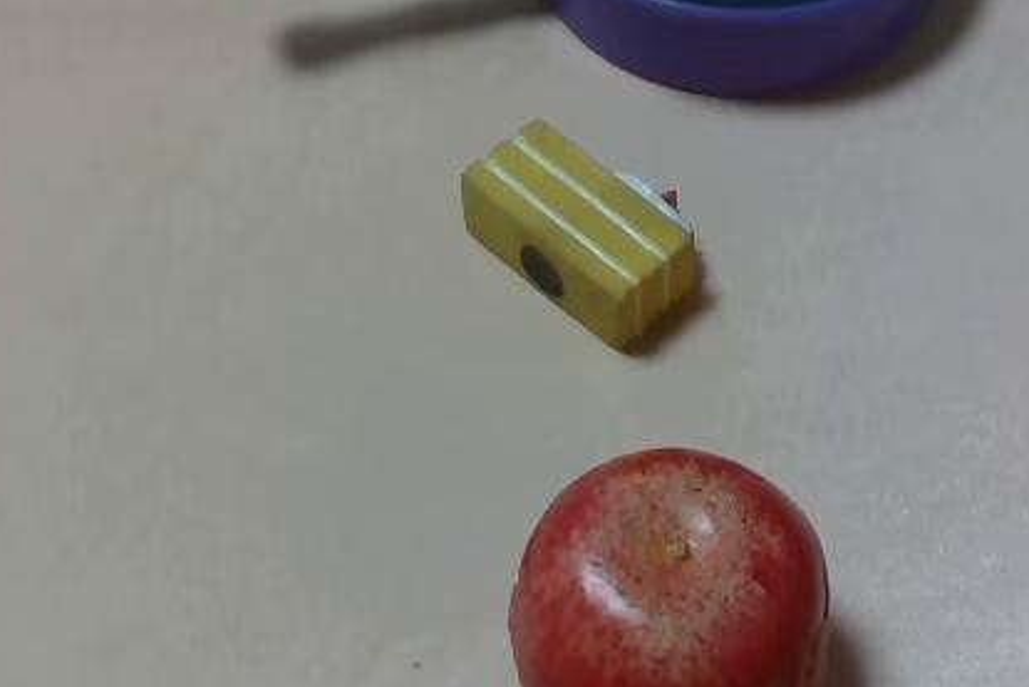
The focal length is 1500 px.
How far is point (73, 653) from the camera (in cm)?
38.0
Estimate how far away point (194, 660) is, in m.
0.38
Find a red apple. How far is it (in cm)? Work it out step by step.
Position in the image: (670, 623)
Opposite edges: (509, 629), (829, 629)
Apparent size = 829 − 509 = 320 px
True size ≈ 7.0 cm
Depth = focal length × true size ÷ apparent size = 1500 × 7.0 ÷ 320 = 32.8 cm
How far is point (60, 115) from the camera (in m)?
0.47
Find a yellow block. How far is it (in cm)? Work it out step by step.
Position in the image: (581, 231)
Opposite edges: (486, 155), (677, 306)
Apparent size = √((677 − 486)² + (306 − 155)²) = 243 px
True size ≈ 7.0 cm
Depth = focal length × true size ÷ apparent size = 1500 × 7.0 ÷ 243 = 43.2 cm
